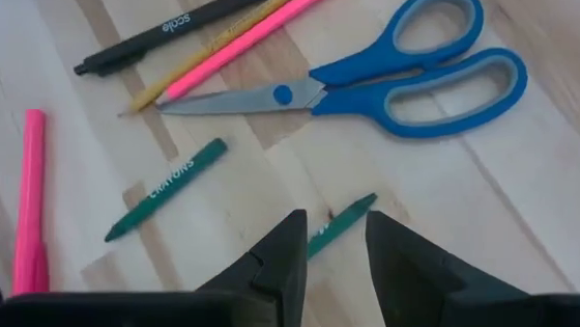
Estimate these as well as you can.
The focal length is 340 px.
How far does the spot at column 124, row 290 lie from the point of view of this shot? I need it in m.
0.19m

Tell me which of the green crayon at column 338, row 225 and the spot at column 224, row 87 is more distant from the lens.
the spot at column 224, row 87

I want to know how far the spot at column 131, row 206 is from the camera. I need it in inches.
8in

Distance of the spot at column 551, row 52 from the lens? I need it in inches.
6in

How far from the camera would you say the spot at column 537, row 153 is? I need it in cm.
16cm

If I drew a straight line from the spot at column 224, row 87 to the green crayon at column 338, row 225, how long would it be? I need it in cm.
10cm

